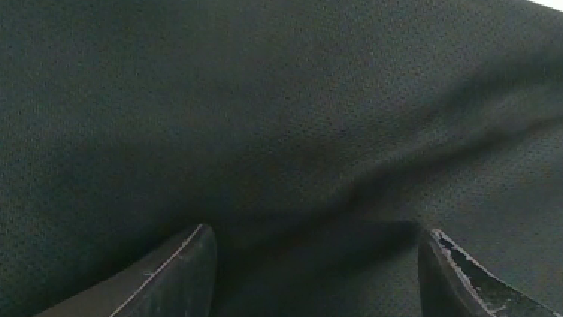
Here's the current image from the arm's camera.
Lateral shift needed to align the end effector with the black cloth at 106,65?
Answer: Left by 0.047 m
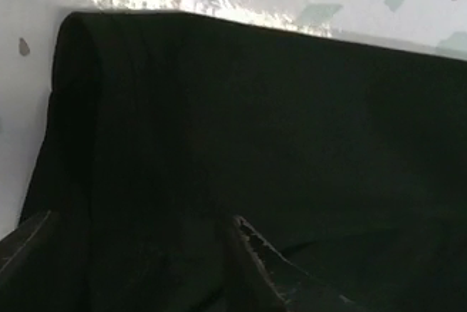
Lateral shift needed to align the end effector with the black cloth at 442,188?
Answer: Right by 0.111 m
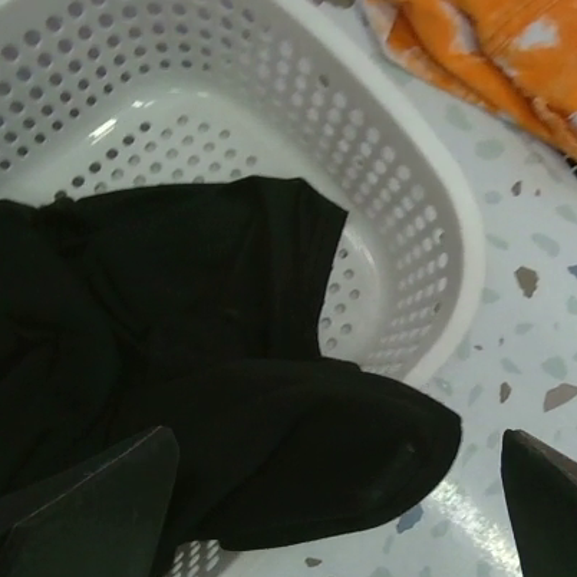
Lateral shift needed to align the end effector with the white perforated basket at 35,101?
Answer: Left by 0.151 m
